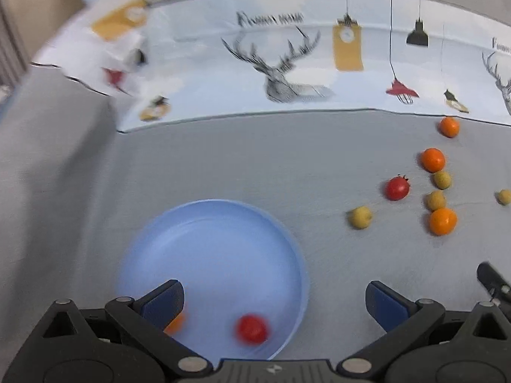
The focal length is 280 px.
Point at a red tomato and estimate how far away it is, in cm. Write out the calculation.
Pixel: (250, 330)
Opposite edges: (234, 327), (270, 331)
Apparent size = sqrt((270 - 234)^2 + (331 - 327)^2) = 36 px
True size ≈ 3.3 cm
Distance from the camera = focal length * true size / apparent size = 280 * 3.3 / 36 = 25.7 cm
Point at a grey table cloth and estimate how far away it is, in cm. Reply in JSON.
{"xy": [229, 160], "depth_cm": 38.4}
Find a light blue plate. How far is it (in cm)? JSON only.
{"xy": [209, 227], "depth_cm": 31.3}
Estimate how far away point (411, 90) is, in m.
0.489
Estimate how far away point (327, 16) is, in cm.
44.1
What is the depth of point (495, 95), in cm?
49.6
